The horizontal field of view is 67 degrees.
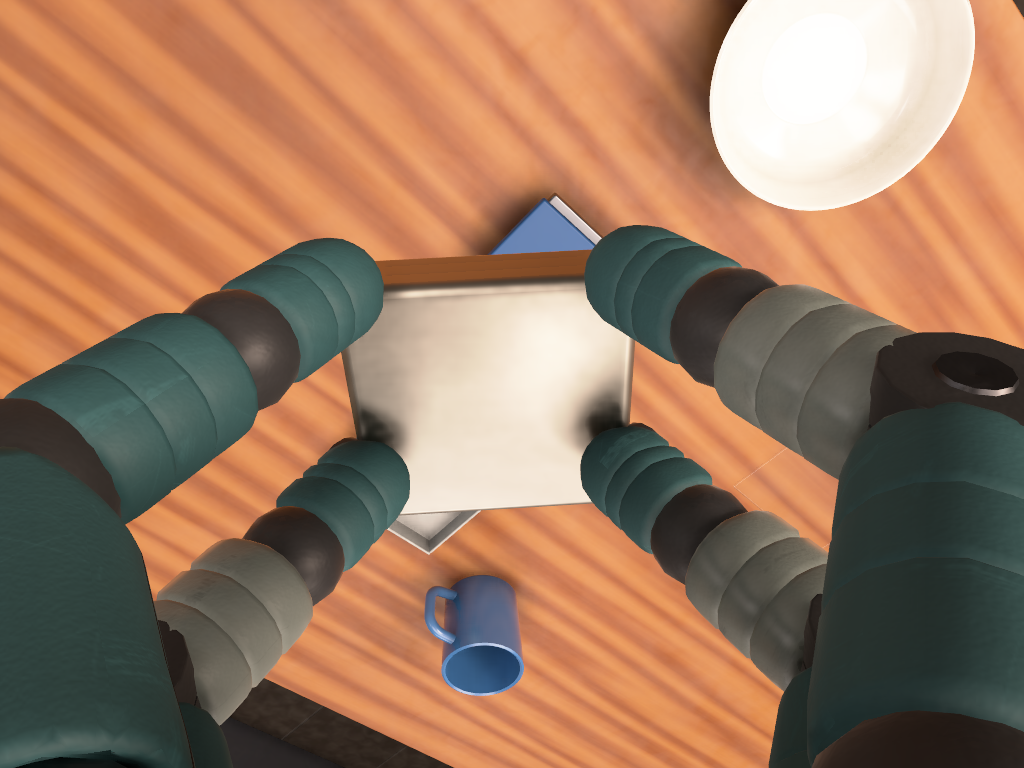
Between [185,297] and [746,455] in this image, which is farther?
[746,455]

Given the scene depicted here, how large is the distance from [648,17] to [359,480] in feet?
1.719

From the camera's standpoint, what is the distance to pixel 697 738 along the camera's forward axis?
103.6 centimetres

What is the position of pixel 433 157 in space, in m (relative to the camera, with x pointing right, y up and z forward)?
(-0.061, 0.175, 0.599)

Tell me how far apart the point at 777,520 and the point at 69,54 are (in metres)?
0.611

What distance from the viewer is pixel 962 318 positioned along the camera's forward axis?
0.702 metres

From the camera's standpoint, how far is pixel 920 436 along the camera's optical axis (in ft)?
0.221

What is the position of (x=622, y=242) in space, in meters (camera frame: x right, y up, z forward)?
(0.016, 0.020, 0.109)

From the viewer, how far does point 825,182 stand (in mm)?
592

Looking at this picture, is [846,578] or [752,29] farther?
[752,29]

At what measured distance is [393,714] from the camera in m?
0.974

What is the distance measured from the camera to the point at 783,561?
10.5 centimetres

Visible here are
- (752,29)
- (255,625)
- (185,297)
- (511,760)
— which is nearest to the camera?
(255,625)

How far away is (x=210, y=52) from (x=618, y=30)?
0.291 meters

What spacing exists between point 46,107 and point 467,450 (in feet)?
1.896

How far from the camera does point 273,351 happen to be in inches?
3.73

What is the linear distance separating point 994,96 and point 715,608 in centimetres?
64.6

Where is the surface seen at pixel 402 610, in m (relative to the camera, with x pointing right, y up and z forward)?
(-0.123, -0.255, 0.872)

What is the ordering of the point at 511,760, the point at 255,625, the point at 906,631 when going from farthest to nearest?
the point at 511,760, the point at 255,625, the point at 906,631

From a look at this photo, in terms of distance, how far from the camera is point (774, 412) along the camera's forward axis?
87 mm

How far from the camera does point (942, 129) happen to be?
0.551m

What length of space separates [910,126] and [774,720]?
0.781m
